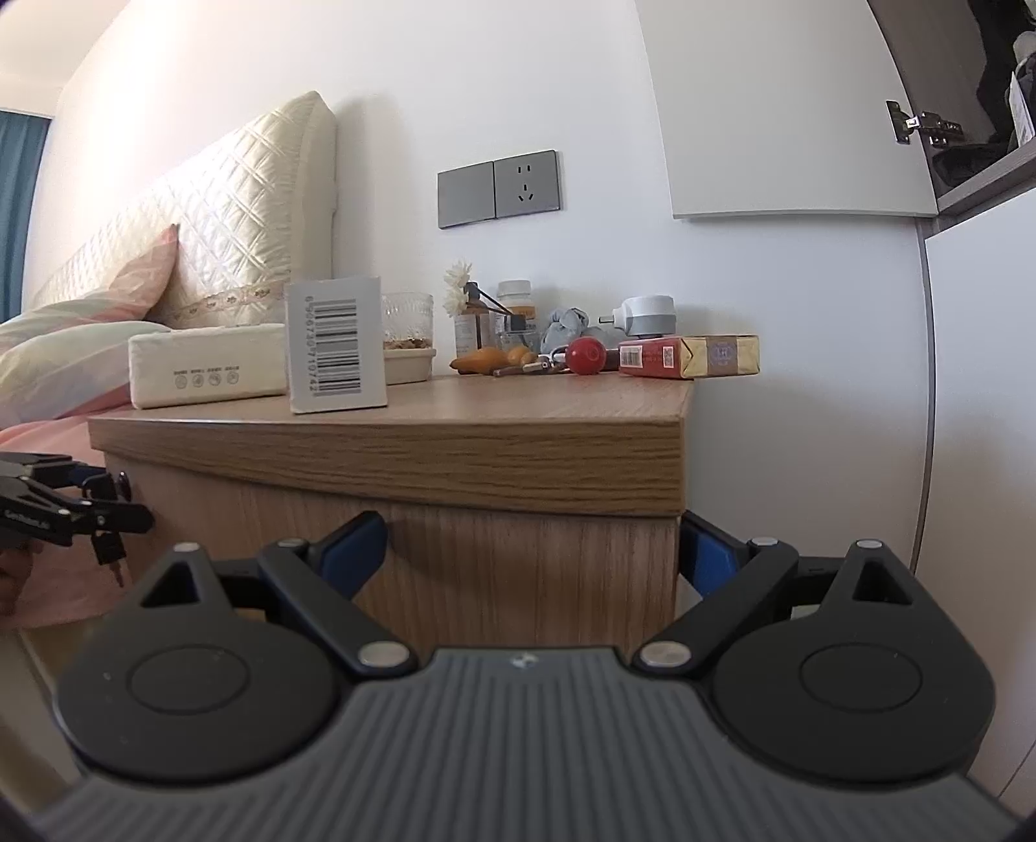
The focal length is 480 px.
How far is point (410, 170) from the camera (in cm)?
64.0
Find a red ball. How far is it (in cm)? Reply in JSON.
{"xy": [584, 357], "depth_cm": 35.5}
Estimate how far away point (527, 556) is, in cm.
13.4
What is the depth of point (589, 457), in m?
0.119
